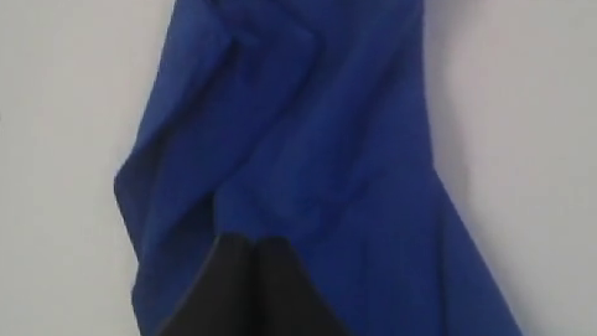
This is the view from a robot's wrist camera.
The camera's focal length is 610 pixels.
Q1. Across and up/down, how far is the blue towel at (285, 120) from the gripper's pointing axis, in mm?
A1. 19 mm to the right, 28 mm down

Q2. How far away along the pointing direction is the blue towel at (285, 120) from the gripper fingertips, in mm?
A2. 166 mm

